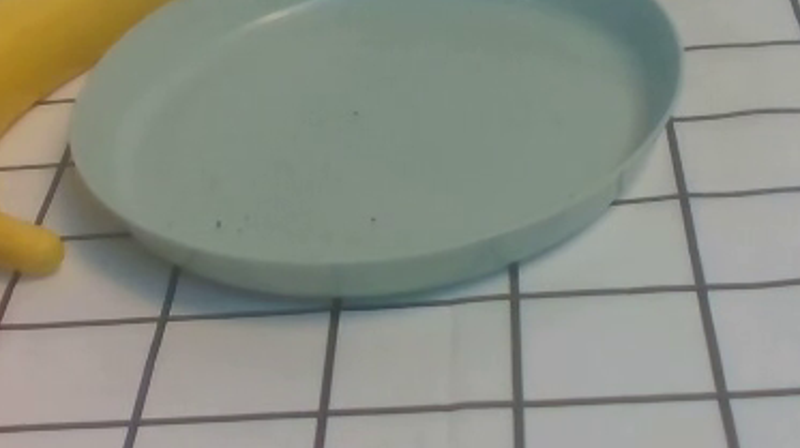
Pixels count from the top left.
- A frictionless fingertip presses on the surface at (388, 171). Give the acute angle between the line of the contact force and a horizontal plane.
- ~89°
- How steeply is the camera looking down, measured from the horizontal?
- ~37°
